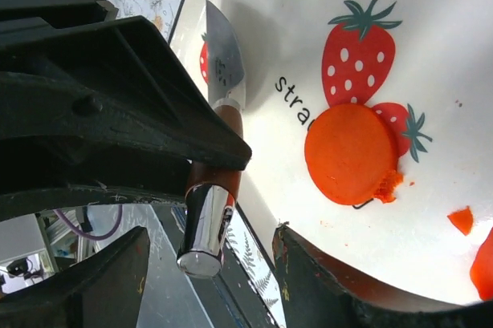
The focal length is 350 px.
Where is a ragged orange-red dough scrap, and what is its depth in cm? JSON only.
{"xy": [461, 217], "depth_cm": 17.3}
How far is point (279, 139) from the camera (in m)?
0.265
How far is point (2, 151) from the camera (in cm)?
13.4
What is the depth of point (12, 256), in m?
2.021
